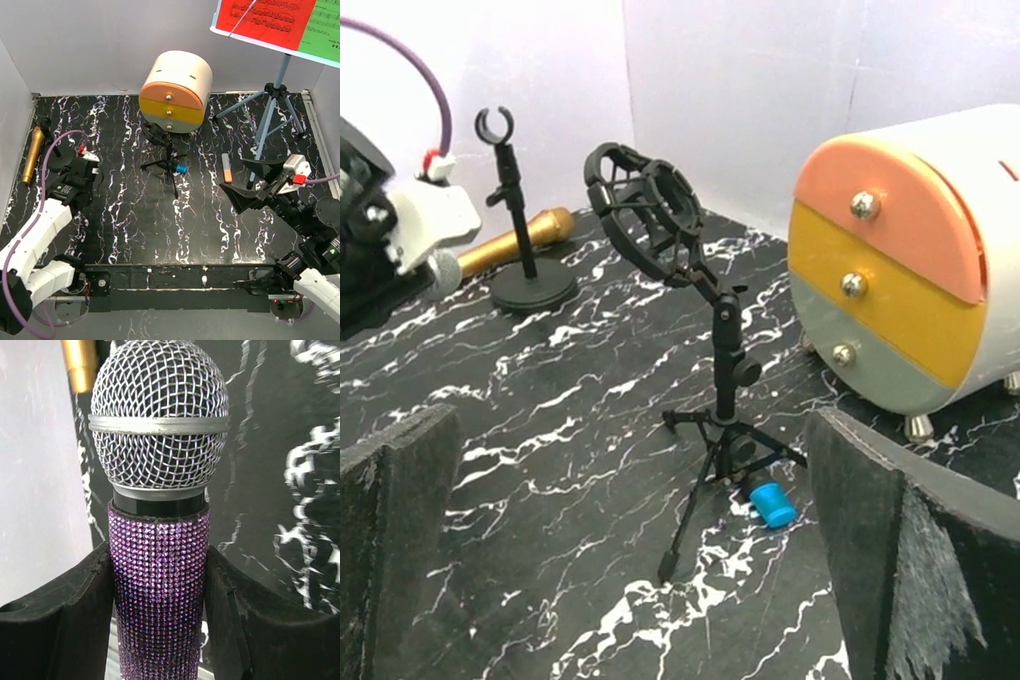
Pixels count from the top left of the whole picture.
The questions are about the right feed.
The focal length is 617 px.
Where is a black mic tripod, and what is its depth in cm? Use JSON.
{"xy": [723, 383], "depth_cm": 44.5}
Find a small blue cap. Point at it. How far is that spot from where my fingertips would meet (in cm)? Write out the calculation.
Where the fingertips would meet: at (630, 419), depth ~ 14.9 cm
Small blue cap: at (772, 504), depth ~ 49.4 cm
Ahead = object depth - fingertip depth = 49.4 - 14.9 = 34.5 cm
Right of the fingertips ~ 9.6 cm
Down from the fingertips ~ 11.0 cm
Distance = sqrt(ahead**2 + right**2 + down**2) = sqrt(34.5**2 + 9.6**2 + 11.0**2) = 37.5 cm
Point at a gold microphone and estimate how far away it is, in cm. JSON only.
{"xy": [550, 226], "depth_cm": 87.4}
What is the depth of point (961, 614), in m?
0.073
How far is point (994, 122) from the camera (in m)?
0.493
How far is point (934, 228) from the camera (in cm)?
43.5
